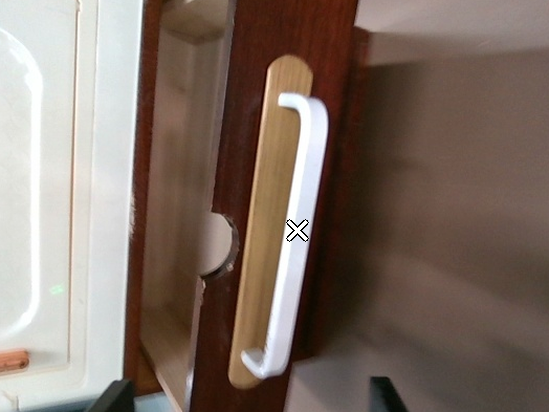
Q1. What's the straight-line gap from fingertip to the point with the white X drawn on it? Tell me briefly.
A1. 9.0 centimeters away.

